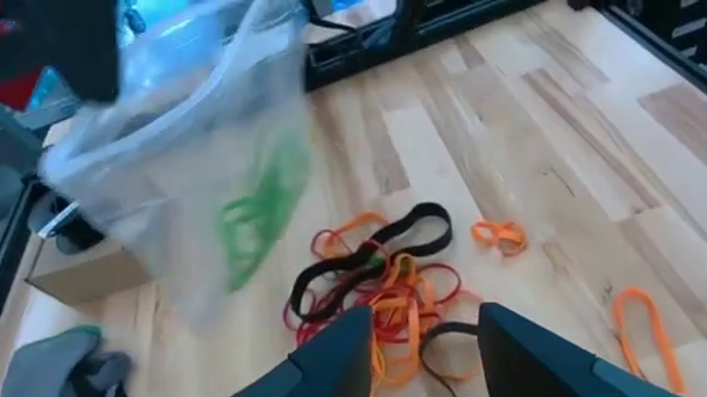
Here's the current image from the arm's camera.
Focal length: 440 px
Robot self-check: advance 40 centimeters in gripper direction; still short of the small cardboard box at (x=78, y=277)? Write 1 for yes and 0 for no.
0
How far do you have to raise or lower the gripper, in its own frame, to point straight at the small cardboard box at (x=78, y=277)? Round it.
Move the gripper 4 inches down.
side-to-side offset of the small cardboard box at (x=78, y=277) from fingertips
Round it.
About 12 inches to the left, I think.
